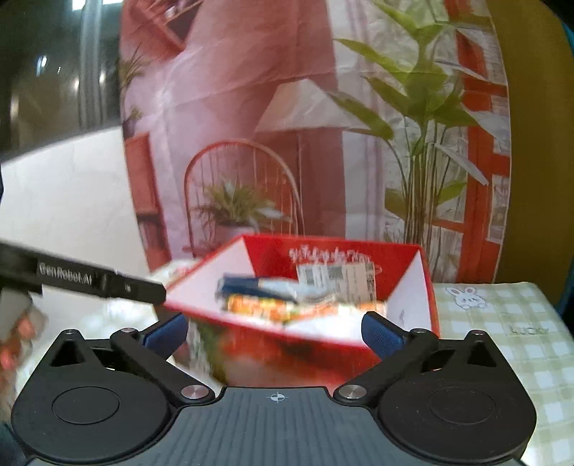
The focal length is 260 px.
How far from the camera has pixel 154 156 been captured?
2.802 ft

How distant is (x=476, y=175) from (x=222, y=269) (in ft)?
1.788

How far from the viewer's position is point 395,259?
382mm

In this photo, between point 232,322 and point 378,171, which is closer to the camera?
point 232,322

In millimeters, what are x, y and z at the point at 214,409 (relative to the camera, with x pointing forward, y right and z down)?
(52, -14, 36)

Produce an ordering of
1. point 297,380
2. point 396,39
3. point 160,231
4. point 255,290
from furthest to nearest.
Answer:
1. point 160,231
2. point 396,39
3. point 255,290
4. point 297,380

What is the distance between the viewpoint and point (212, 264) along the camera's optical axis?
0.403m

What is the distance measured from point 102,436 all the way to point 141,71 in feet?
3.596

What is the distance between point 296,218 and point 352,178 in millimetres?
184

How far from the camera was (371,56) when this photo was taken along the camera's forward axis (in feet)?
1.445

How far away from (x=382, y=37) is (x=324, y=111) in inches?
9.24

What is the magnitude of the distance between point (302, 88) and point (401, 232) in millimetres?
409

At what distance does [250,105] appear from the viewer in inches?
24.54

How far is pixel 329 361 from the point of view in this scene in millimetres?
212

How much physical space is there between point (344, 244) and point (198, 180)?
563 millimetres

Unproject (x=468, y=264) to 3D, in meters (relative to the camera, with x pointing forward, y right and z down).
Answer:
(0.496, 0.446, 0.031)

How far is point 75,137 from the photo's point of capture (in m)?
0.884

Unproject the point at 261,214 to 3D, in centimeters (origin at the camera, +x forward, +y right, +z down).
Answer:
(73.5, -3.4, -9.8)

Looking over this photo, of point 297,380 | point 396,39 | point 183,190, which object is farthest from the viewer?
point 183,190

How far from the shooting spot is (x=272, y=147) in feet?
2.110

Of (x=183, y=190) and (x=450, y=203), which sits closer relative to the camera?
(x=450, y=203)

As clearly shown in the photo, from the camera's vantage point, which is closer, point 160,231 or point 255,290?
point 255,290

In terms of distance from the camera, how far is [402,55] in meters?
0.406
